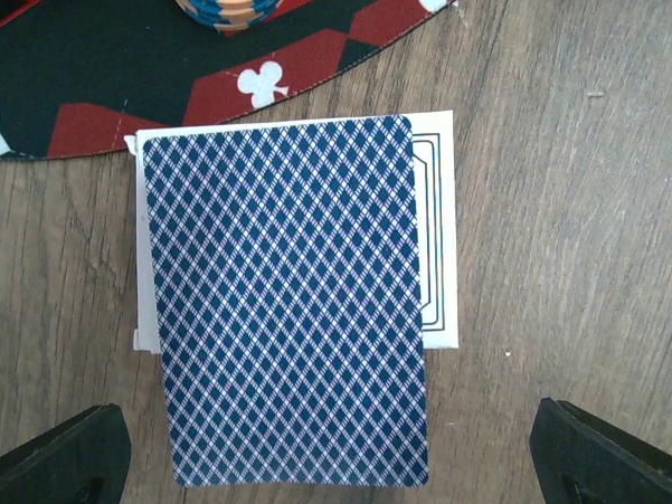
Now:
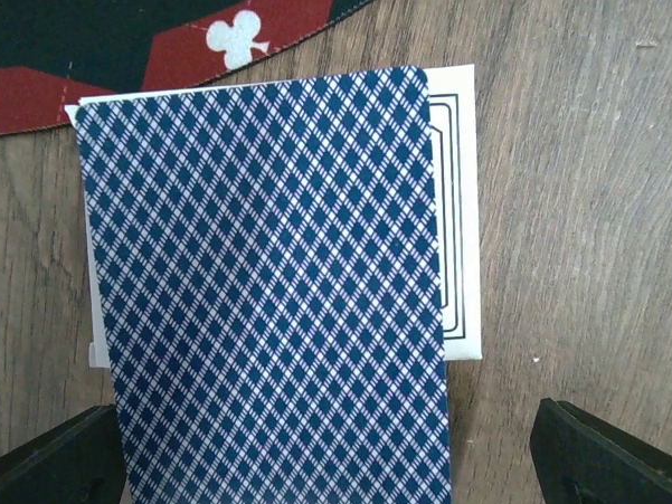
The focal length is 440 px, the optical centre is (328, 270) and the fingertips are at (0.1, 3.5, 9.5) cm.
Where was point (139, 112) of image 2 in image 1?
[191, 145]
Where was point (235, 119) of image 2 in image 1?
[265, 151]
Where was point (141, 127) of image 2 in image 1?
[192, 157]
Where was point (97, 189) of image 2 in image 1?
[157, 203]
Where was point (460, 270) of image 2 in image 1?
[440, 272]
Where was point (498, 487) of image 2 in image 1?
[475, 465]
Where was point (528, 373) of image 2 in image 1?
[501, 366]
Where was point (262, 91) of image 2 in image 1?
[286, 131]
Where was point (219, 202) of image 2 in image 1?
[250, 215]
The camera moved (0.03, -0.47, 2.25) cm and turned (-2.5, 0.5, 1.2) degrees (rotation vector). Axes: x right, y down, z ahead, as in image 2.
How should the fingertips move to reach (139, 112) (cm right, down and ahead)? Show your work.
Match in image 1: (191, 145)
Lens distortion: small
Corrected for the turn = (191, 145) rotated by (2.5, -0.5, -1.2) degrees = (182, 127)
Parallax in x = 182 - 139 = 43 px
Pixels from centre = 182 - 328 = -146 px
Depth = (focal length * move right - pixels from centre * move ahead) / parallax = (440 * 0.03 - (-146) * 2.25) / 43 = (13.2 - (-328.5)) / 43 = 341.7 / 43 = 7.9 cm
Right of the camera = (x - centre x) * depth / focal length = (139 - 328) * 7.9 / 440 = -3.4 cm
Down from the camera = (y - centre y) * depth / focal length = (112 - 270) * 7.9 / 440 = -2.8 cm
Offset = (right, down, depth) - fingertips = (-3.4, -2.8, 7.9) - (0.1, 3.5, 9.5) = (-3.5, -6.3, -1.6) cm
Between the fingers? no
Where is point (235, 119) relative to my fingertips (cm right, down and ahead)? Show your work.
Match in image 1: (265, 151)
Lens distortion: small
Corrected for the turn = (265, 151) rotated by (2.5, -0.5, -1.2) degrees = (258, 131)
Parallax in x = 258 - 235 = 23 px
Pixels from centre = 258 - 328 = -70 px
Depth = (focal length * move right - pixels from centre * move ahead) / parallax = (440 * 0.03 - (-70) * 2.25) / 23 = (13.2 - (-157.5)) / 23 = 170.7 / 23 = 7.4 cm
Right of the camera = (x - centre x) * depth / focal length = (235 - 328) * 7.4 / 440 = -1.6 cm
Down from the camera = (y - centre y) * depth / focal length = (119 - 270) * 7.4 / 440 = -2.5 cm
Offset = (right, down, depth) - fingertips = (-1.6, -2.5, 7.4) - (0.1, 3.5, 9.5) = (-1.7, -6.0, -2.1) cm
Between the fingers? no
